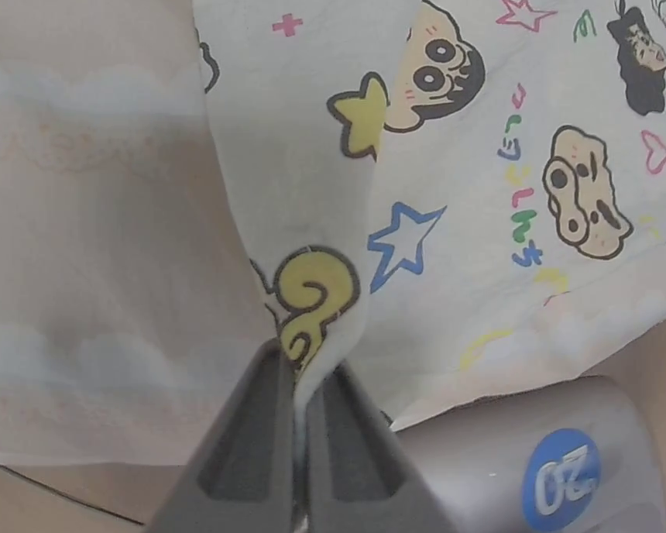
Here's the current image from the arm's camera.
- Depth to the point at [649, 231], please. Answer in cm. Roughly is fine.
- Its depth is about 15 cm.
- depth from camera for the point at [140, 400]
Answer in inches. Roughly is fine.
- It's roughly 4 in from the lens.
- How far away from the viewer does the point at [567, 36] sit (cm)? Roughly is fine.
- 14 cm.
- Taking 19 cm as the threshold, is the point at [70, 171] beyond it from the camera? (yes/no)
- No
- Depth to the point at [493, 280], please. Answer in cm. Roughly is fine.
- Estimated at 13 cm.
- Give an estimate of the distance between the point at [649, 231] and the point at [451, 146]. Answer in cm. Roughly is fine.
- Just about 10 cm.
